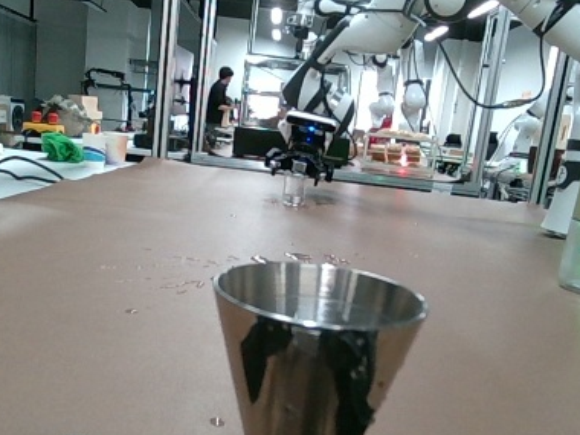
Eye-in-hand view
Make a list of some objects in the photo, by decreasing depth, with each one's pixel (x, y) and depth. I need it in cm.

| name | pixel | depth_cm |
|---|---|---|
| paper cup | [118, 142] | 168.9 |
| green cloth | [57, 147] | 158.2 |
| paper cup | [93, 145] | 154.8 |

